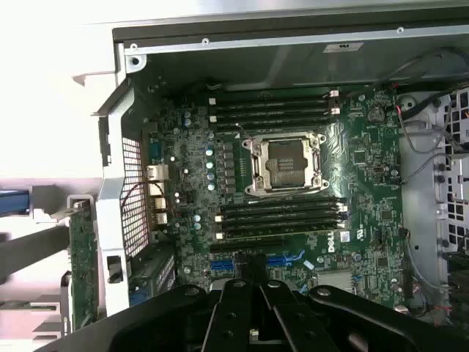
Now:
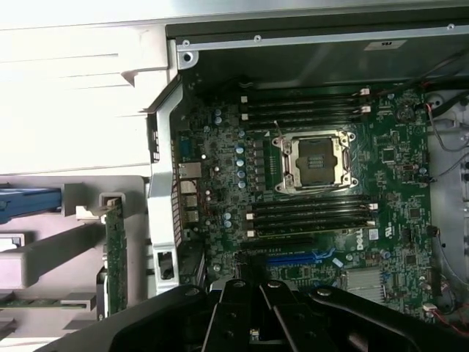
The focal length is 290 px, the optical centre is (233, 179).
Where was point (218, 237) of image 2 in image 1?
[189, 239]
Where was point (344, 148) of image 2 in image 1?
[315, 150]
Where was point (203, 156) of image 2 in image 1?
[172, 158]
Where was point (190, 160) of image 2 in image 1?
[159, 162]
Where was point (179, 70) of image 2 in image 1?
[127, 74]
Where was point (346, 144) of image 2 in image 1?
[316, 146]
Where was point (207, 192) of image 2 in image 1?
[176, 194]
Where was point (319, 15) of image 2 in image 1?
[267, 18]
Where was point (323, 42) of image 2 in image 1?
[274, 45]
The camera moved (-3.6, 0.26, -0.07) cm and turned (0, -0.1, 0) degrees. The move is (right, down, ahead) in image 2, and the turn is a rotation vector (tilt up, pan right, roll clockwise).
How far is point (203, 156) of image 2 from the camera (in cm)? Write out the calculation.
Match in image 1: (172, 158)
Lens distortion: small
With the camera's turn undone = (172, 158) rotated by (0, 0.1, 0) degrees = (173, 158)
Parallax in x = 173 - 203 = -30 px
Pixels from centre = 173 - 233 = -60 px
Depth = (focal length * move right - pixels from centre * move ahead) / parallax = (290 * (-3.6) - (-60) * (-0.07)) / (-30) = (-1044 - 4.2) / (-30) = -1048.2 / (-30) = 34.9 cm
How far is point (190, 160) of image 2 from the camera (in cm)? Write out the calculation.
Match in image 1: (159, 162)
Lens distortion: small
With the camera's turn undone = (159, 162) rotated by (0, 0.1, 0) degrees = (160, 162)
Parallax in x = 160 - 190 = -30 px
Pixels from centre = 160 - 233 = -73 px
Depth = (focal length * move right - pixels from centre * move ahead) / parallax = (290 * (-3.6) - (-73) * (-0.07)) / (-30) = (-1044 - 5.11) / (-30) = -1049.11 / (-30) = 35.0 cm
